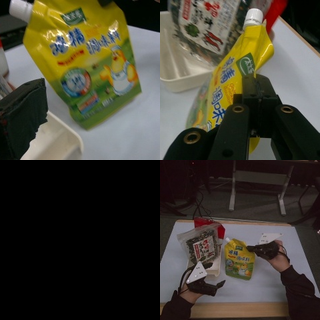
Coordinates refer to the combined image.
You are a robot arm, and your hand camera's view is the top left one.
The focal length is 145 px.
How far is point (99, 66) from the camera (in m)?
0.212
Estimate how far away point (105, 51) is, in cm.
21.2
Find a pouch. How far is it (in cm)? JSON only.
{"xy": [89, 62], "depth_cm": 20.6}
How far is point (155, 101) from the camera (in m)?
0.278
